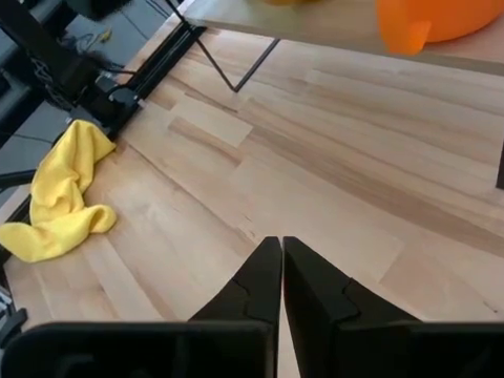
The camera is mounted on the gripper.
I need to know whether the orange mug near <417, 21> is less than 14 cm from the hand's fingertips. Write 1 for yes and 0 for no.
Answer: 0
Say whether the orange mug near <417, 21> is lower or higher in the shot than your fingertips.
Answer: higher
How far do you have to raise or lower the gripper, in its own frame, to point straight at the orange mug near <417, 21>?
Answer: up by 8.0 cm
